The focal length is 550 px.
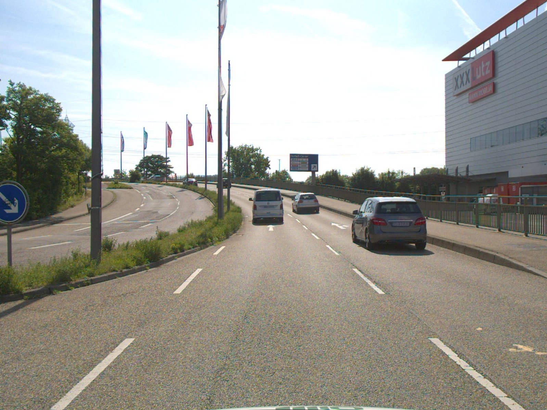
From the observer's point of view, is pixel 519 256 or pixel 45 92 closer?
pixel 519 256

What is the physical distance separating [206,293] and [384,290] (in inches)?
112

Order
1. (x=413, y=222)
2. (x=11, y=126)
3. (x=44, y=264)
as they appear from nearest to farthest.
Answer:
(x=44, y=264) → (x=413, y=222) → (x=11, y=126)

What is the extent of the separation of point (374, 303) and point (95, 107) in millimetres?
7222

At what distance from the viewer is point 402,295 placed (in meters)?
8.55

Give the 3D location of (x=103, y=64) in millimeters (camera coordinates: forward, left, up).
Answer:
(11727, 3574, 2817)

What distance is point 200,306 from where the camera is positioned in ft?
25.0

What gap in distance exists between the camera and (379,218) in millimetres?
15446

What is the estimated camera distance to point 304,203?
41.2m

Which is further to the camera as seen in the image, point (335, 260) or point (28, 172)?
point (28, 172)

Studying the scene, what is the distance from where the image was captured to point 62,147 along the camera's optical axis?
48.4 metres

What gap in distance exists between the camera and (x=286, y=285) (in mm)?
9326

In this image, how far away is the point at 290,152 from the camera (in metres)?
65.5

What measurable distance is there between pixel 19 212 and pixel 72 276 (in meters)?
1.36

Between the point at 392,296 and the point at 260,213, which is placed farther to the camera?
the point at 260,213

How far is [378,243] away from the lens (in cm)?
1584

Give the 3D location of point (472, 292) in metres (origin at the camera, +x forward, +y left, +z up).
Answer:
(8.61, -3.13, -1.32)

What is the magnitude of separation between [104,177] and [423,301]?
7207 mm

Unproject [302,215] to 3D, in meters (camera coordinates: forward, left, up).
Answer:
(34.45, -1.81, -0.64)

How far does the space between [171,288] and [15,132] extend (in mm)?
38191

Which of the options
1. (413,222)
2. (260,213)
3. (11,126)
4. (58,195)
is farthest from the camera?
(58,195)

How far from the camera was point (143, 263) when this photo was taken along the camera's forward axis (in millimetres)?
11880

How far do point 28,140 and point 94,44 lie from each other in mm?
34257
